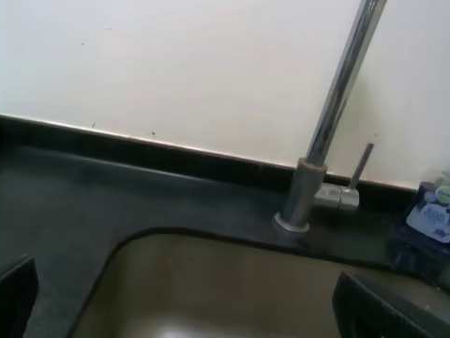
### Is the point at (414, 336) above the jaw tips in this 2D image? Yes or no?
No

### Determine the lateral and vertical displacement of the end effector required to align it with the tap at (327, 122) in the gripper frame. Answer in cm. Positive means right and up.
+16.1, -4.2

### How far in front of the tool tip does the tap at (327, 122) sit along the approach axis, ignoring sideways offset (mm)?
276

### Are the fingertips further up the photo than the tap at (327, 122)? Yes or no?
No

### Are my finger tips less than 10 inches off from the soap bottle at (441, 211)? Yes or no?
No

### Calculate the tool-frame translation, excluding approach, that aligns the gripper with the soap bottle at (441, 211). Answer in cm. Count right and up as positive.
+32.5, -15.5

